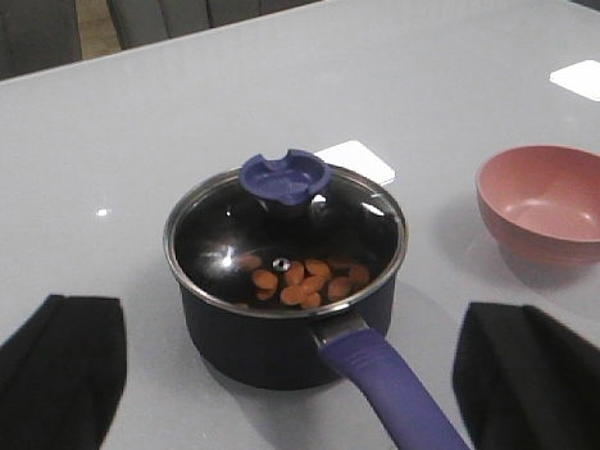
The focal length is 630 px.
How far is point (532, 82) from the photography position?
0.789 metres

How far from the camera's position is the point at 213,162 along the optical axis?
669mm

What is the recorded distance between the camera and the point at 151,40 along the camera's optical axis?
1270 mm

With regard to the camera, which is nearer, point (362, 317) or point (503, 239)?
point (362, 317)

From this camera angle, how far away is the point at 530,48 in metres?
0.864

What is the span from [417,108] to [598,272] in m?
0.301

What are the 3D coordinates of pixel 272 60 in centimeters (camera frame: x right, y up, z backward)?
(-3.8, 22.6, -85.6)

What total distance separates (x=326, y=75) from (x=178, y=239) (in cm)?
44.8

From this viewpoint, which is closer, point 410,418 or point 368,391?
point 410,418

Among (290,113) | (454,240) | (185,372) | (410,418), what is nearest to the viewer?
(410,418)

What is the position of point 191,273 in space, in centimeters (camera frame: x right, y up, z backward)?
(-7.1, -3.2, -41.1)

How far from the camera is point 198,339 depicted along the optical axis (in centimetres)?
44.7

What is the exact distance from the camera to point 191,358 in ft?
1.523

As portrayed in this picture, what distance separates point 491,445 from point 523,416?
0.011 meters

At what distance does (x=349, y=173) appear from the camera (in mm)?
489

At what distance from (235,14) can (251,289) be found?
1.116m

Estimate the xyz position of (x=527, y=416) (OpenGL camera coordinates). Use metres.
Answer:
(0.029, -0.024, -0.082)

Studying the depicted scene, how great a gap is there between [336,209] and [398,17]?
0.613 meters

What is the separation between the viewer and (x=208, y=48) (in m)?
0.894

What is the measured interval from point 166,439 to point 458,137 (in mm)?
447

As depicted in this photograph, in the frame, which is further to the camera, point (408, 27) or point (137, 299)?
point (408, 27)

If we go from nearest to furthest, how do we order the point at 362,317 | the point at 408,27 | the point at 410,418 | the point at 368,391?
the point at 410,418, the point at 368,391, the point at 362,317, the point at 408,27

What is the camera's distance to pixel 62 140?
0.708 metres
